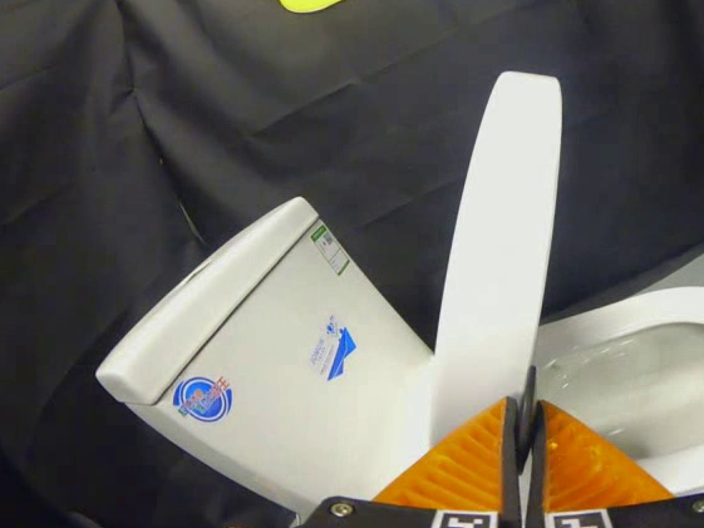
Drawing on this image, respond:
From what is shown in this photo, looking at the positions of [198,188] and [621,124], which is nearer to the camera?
[621,124]

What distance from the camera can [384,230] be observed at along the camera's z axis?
3.659 ft

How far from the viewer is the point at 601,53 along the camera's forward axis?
0.755 metres

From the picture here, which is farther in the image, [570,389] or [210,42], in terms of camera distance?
[210,42]

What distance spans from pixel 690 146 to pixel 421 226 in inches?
31.35

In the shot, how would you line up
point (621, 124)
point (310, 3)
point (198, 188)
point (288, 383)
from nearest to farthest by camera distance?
1. point (288, 383)
2. point (621, 124)
3. point (310, 3)
4. point (198, 188)

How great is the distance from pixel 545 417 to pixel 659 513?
61mm

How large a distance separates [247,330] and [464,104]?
831mm

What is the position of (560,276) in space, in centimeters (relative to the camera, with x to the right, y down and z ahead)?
(57.4, 4.7, 103.9)

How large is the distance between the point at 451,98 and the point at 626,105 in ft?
1.506

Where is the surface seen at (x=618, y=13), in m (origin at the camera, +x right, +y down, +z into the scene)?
(0.594, -0.747, 0.693)

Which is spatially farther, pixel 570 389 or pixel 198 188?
pixel 198 188

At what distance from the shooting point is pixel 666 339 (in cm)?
35.3

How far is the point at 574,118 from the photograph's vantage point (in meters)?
0.848

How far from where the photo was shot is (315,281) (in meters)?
0.474

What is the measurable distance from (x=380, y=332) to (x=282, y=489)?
10.50 inches

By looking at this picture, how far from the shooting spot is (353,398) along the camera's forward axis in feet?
1.408

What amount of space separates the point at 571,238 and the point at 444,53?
0.663m

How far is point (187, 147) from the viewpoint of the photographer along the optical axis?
1131mm

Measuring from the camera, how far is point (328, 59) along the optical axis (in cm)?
97.5

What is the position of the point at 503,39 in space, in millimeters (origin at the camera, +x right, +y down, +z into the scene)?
(320, -638, 824)

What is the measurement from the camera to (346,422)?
0.404 meters

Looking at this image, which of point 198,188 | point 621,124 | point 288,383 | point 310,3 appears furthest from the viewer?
point 198,188
